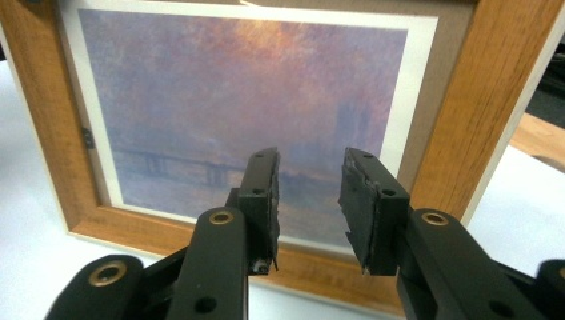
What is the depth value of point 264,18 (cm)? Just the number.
10.6
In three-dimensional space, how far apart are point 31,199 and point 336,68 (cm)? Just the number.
27.2
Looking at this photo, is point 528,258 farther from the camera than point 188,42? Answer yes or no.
Yes.
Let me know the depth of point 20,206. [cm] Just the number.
23.6
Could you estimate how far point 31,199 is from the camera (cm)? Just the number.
23.9
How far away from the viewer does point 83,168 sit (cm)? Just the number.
18.9
